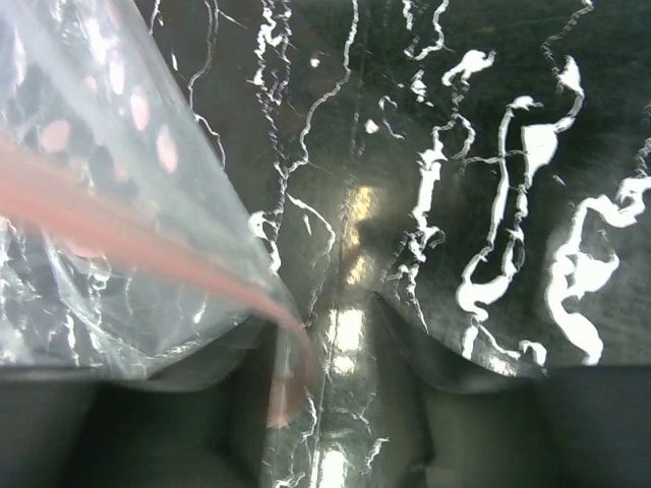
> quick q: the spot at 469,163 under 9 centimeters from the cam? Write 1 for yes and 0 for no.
0
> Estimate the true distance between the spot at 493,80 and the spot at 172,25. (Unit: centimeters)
20.1 centimeters.
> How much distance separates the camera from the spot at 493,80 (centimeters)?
18.1 centimeters.
